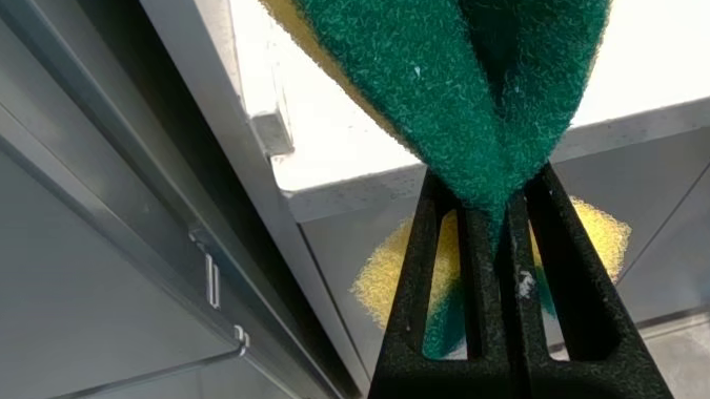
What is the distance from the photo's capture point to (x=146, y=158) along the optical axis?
29.8cm

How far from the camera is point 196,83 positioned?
302mm

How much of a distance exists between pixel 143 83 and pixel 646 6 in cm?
28.9

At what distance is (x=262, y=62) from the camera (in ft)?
1.145

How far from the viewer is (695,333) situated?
105.4cm

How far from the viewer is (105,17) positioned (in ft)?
0.869

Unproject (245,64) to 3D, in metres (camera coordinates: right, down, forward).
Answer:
(-0.053, -0.068, 0.346)

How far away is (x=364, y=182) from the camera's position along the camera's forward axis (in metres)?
0.377

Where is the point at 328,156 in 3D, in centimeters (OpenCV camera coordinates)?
(-1.3, -2.4, 37.6)

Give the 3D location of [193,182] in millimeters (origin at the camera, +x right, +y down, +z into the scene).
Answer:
(-79, -9, 353)

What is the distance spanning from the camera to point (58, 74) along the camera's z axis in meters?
0.236

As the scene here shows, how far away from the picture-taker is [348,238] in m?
0.446

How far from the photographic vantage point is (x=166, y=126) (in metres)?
0.322
